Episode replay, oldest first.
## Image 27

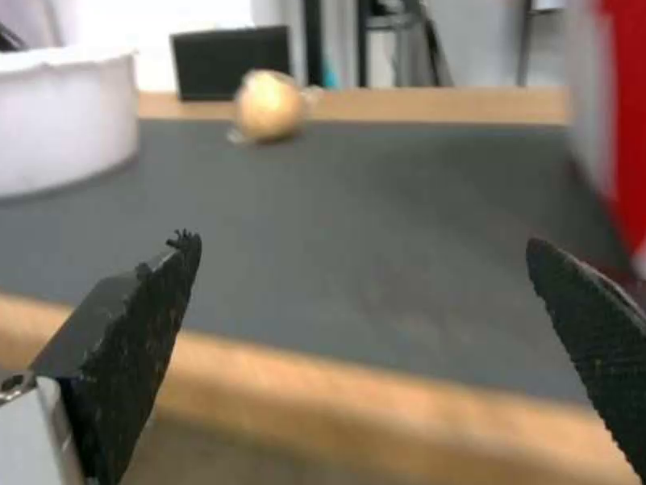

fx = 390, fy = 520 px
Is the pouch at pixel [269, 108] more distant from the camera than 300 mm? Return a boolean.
true
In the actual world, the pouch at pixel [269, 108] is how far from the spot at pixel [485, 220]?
about 278 mm
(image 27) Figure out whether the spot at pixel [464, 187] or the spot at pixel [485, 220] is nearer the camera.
the spot at pixel [485, 220]
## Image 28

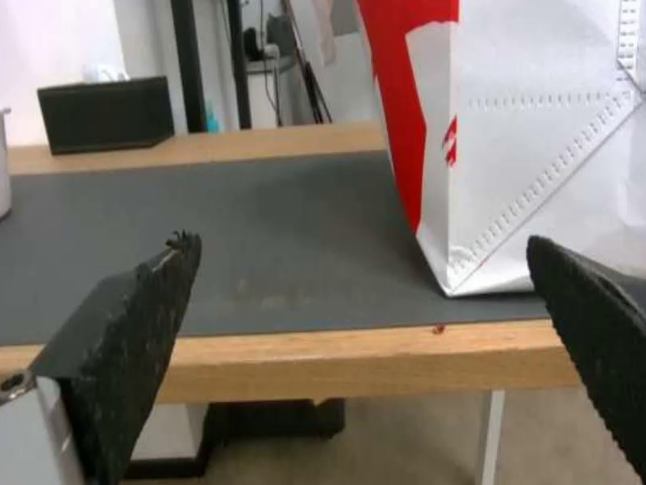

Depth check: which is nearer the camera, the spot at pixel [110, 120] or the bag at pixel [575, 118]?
the bag at pixel [575, 118]
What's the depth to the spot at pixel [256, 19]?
about 2800 mm
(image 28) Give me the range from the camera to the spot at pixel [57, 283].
about 341 mm
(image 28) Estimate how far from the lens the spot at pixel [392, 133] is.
about 293 mm
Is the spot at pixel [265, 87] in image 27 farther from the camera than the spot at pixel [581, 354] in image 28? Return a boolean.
true
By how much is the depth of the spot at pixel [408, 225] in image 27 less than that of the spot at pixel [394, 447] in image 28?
885 mm
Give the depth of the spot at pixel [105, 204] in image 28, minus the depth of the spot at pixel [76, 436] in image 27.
426 mm
